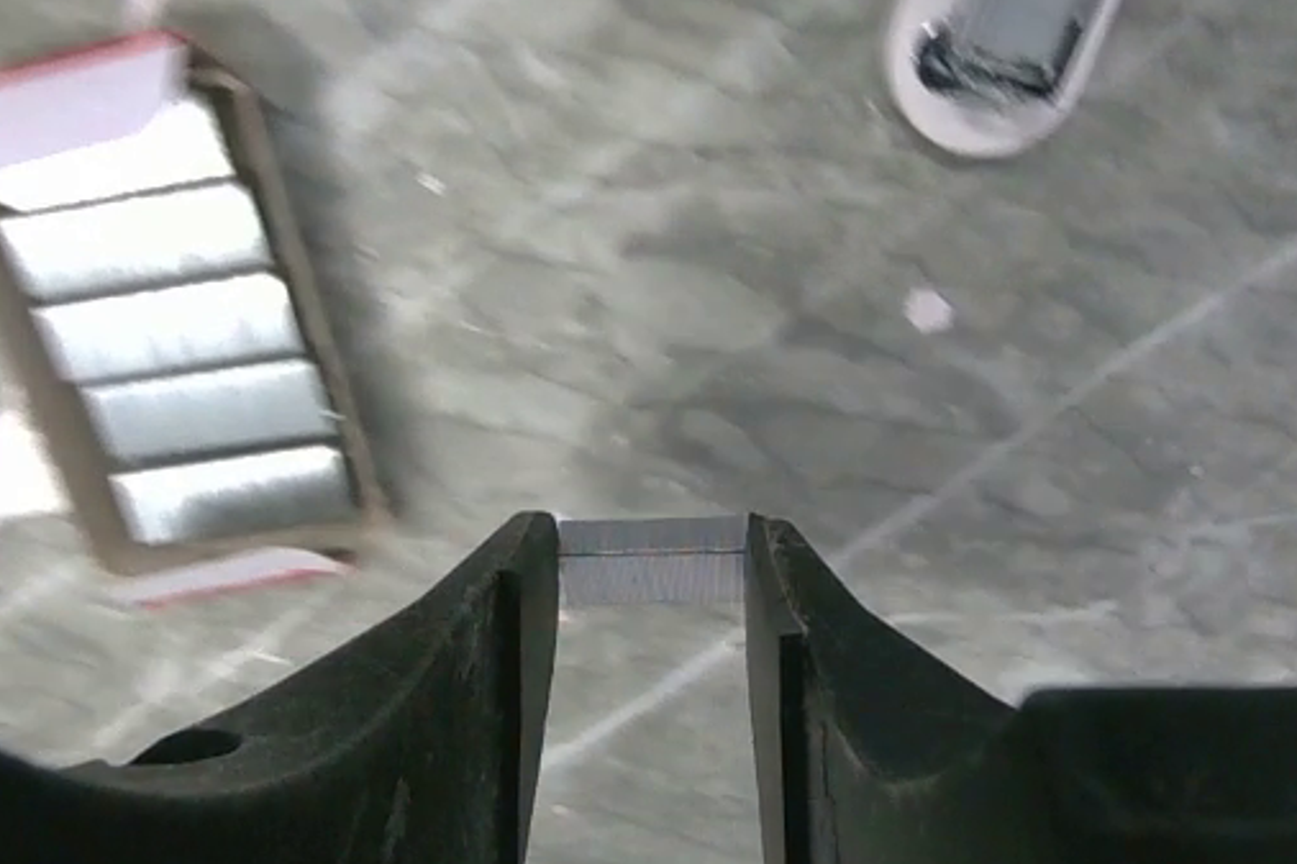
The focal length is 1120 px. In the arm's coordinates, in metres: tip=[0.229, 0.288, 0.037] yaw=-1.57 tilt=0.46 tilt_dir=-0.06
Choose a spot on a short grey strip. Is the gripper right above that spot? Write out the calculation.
Short grey strip: pixel (631, 560)
Spot straight below the gripper: (651, 530)
Error right in the image ≈ -0.003 m
Error up in the image ≈ -0.004 m
Image right, in the arm's axes = (cos(yaw), sin(yaw)) = (cos(-1.57), sin(-1.57)) = (0.001, -1.000)
Image up, in the arm's axes = (-sin(yaw), cos(yaw)) = (1.000, 0.001)
Move = error right × image right + error up × image up = -0.003 × (0.001, -1.000) + (-0.004) × (1.000, 0.001) = (-0.004, 0.003) m
New position = tip + move = (0.229, 0.288) + (-0.004, 0.003) = (0.225, 0.291) m
Distance to move = √((-0.004)² + 0.003²) = 0.005 m
Lined up (within 0.02 m)? 0.005 < 0.02, so yes
